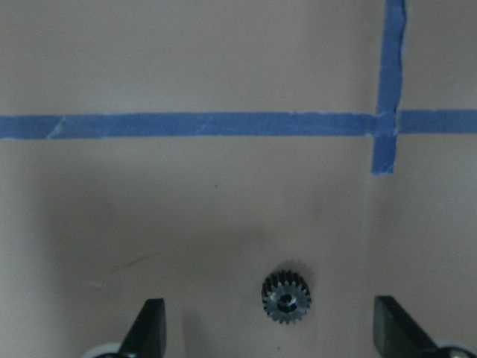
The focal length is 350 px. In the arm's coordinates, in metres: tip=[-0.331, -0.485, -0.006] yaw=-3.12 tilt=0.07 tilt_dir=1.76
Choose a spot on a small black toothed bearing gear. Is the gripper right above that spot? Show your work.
Small black toothed bearing gear: at (285, 291)
Spot straight below the gripper: (267, 304)
Gap right in the image ~ 0.008 m
Gap up in the image ~ 0.008 m
Image right, in the arm's axes = (cos(yaw), sin(yaw)) = (cos(-3.12), sin(-3.12)) = (-1.000, -0.022)
Image up, in the arm's axes = (-sin(yaw), cos(yaw)) = (0.022, -1.000)
Move = gap right * image right + gap up * image up = 0.008 * (-1.000, -0.022) + 0.008 * (0.022, -1.000) = (-0.008, -0.008) m
Target = tip + move = (-0.331, -0.485) + (-0.008, -0.008) = (-0.339, -0.493) m
Distance to move = sqrt((-0.008)**2 + (-0.008)**2) = 0.011 m
Lined up (within 0.02 m)? 0.011 < 0.02, so yes
